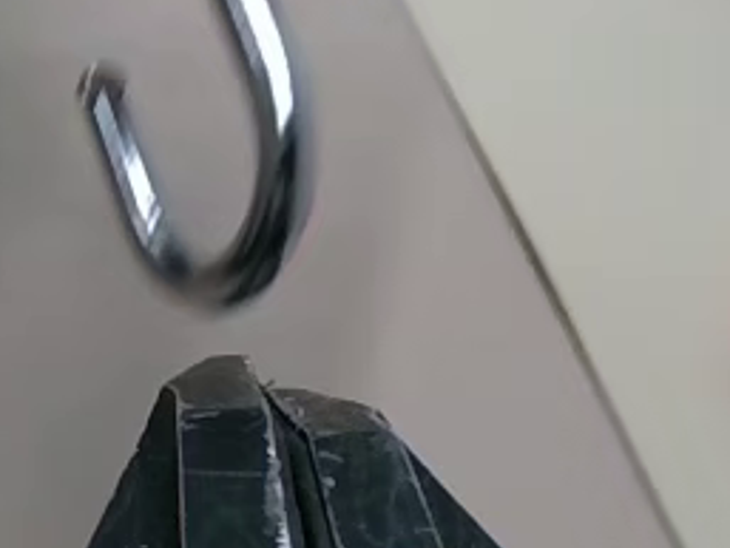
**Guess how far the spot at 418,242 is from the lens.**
Approximately 29.5 cm.

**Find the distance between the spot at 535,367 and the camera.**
I'd say 28.5 cm.

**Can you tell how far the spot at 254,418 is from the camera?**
Looks like 7.9 cm.

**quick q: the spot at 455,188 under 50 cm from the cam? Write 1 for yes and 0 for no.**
1

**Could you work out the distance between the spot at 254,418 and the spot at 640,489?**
It comes to 21.1 cm.

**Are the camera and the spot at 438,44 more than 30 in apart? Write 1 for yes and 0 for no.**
0

